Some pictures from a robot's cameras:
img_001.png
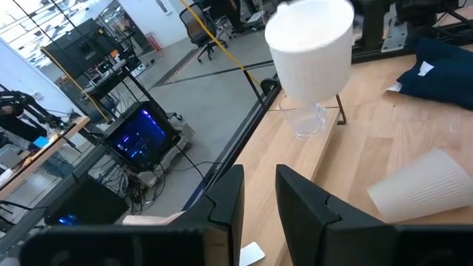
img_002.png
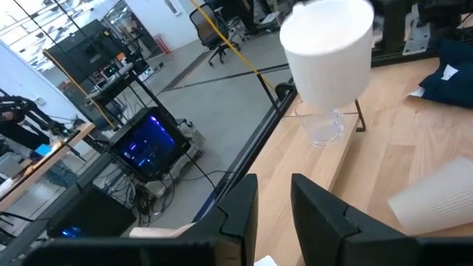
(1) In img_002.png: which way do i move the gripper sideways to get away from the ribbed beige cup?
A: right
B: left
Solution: B
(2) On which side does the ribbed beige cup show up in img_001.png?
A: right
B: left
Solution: A
